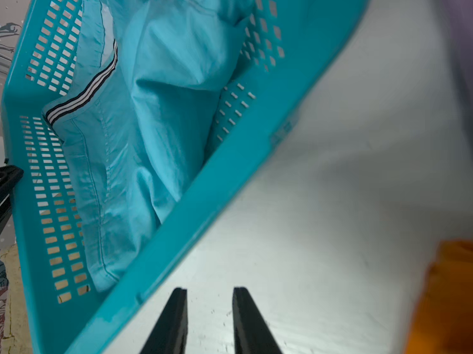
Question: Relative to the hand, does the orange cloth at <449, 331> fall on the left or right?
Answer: That's right.

